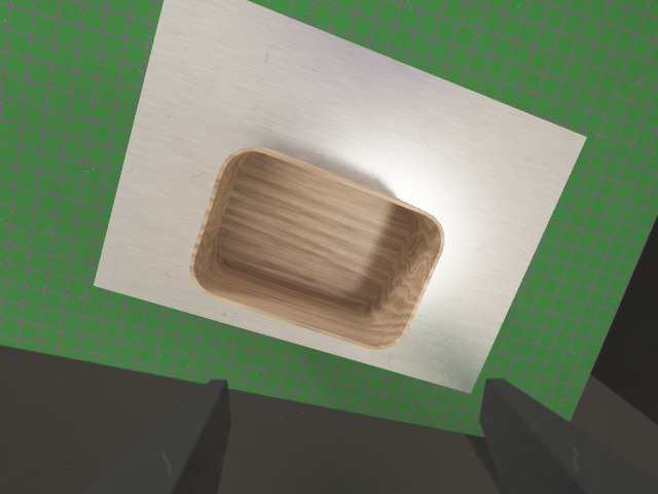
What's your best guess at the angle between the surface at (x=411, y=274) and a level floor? about 90°
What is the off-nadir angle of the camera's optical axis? about 14°
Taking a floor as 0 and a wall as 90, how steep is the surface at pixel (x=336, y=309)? about 90°
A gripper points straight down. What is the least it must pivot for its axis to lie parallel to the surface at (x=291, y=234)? about 90°
